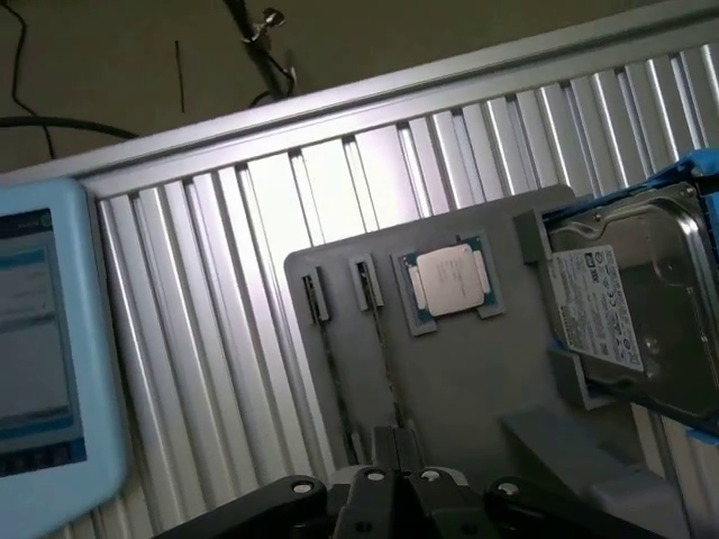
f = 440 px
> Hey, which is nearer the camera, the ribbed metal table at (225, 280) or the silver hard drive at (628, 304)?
Comparing how far the ribbed metal table at (225, 280) and the silver hard drive at (628, 304) are from the camera, the nearer is the silver hard drive.
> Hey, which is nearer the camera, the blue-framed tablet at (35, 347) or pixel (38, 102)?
Comparing how far the blue-framed tablet at (35, 347) and pixel (38, 102) are from the camera, the nearer is the blue-framed tablet at (35, 347).
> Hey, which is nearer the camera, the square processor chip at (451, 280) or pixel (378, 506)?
Comparing how far the square processor chip at (451, 280) and pixel (378, 506) are from the camera, the nearer is pixel (378, 506).
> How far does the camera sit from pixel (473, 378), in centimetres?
From the lens, pixel (473, 378) is about 30.2cm away.
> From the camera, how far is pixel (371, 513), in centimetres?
The depth of pixel (371, 513) is 8.9cm.
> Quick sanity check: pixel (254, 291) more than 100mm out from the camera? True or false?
True
